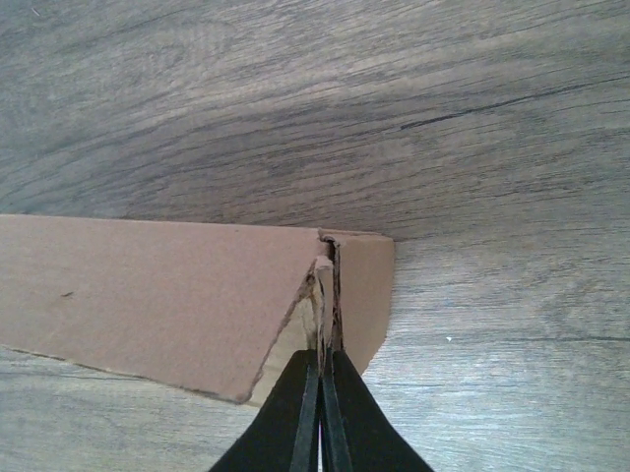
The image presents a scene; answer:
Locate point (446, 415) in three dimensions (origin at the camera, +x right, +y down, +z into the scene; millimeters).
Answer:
(62, 84, 178)

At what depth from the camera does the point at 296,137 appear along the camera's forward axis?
20.2cm

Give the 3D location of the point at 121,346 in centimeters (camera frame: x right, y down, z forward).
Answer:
(-4.3, 2.5, 8.5)

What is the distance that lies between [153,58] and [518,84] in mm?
206

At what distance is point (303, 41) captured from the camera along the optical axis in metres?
0.20

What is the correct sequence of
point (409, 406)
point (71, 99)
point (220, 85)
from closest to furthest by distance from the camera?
point (409, 406), point (220, 85), point (71, 99)

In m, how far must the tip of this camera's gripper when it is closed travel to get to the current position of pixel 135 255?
0.06

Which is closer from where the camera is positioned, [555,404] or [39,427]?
[555,404]

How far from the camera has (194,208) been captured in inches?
8.88

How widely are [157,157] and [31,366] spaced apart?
0.611ft

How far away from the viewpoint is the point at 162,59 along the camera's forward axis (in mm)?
233

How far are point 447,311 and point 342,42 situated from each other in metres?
0.14

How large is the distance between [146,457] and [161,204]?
0.16 m

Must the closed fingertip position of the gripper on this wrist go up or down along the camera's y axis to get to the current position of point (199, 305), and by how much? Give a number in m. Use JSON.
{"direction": "up", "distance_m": 0.018}

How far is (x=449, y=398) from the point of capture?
0.580 ft

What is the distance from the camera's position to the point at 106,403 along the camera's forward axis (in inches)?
9.96

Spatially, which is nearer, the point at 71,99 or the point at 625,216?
the point at 625,216

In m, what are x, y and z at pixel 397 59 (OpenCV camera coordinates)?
(0.040, -0.085, 0.184)

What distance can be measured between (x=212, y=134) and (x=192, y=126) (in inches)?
0.59

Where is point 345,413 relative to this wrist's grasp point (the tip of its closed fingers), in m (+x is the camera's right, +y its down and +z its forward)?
(0.004, -0.005, -0.031)

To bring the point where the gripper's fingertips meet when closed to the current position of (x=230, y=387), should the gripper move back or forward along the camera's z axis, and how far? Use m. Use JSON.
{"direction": "back", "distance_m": 0.024}

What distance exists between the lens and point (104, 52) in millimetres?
250

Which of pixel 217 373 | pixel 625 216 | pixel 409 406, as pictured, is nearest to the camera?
pixel 217 373

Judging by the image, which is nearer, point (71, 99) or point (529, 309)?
point (529, 309)

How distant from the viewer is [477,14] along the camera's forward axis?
0.17 metres

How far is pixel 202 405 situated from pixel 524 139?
221 millimetres

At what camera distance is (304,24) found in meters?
0.20
